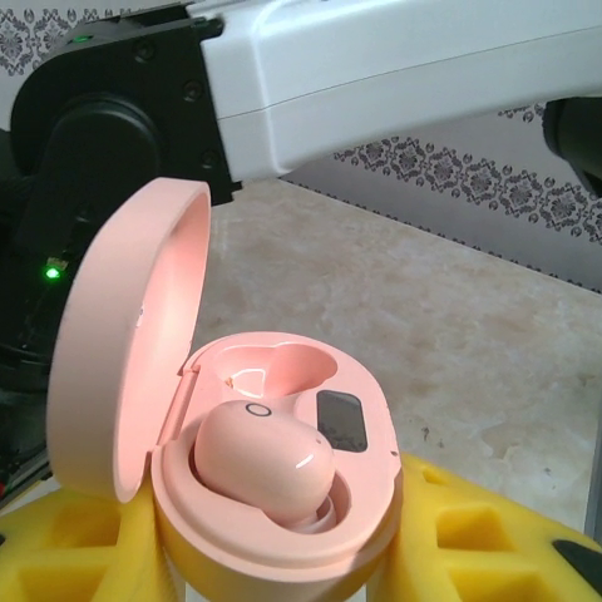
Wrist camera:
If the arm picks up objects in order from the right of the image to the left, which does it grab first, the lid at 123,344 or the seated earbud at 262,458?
the seated earbud
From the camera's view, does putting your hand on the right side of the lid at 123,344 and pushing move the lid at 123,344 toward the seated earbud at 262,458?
no
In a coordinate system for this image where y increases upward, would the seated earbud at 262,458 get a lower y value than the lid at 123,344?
yes
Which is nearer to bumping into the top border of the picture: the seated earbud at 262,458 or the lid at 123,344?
the lid
